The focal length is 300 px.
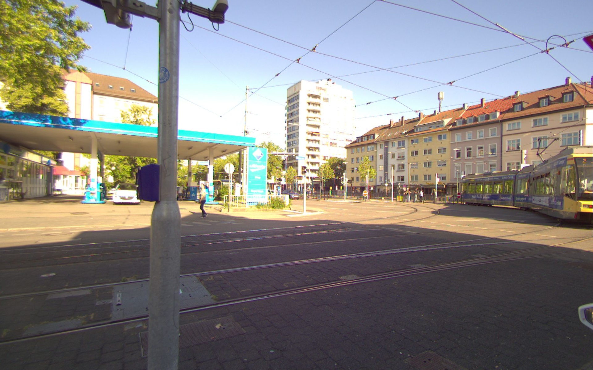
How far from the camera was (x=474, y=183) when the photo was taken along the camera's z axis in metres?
33.0

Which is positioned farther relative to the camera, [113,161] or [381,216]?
[113,161]

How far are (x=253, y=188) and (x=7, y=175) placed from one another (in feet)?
60.5

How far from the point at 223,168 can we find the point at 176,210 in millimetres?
3486

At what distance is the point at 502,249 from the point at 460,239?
1.33 metres

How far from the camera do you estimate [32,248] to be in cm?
640

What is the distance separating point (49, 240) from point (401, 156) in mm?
73926

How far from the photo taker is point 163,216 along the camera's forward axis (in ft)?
47.1

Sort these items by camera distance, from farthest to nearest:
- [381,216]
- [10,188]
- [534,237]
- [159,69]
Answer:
[10,188], [381,216], [534,237], [159,69]

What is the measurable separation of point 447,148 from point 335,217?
58310 millimetres

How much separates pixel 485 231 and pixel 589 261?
4.10m

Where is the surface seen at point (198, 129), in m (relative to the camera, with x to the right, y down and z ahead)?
(-7.24, -4.03, 22.01)

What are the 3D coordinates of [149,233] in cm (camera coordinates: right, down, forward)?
(-424, 128, 867)

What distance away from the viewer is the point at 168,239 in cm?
777

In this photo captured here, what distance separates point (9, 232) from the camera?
9.33 m

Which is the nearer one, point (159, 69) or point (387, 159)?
point (159, 69)

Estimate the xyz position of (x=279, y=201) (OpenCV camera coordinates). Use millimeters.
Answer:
(-1243, 872, 19861)

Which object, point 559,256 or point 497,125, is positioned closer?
point 559,256

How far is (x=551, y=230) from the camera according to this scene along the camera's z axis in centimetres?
1048

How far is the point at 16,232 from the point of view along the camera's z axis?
9446 mm

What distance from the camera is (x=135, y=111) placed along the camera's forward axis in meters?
51.2

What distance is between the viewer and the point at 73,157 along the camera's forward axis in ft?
158

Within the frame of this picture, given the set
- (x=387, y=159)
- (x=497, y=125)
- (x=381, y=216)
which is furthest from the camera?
(x=387, y=159)
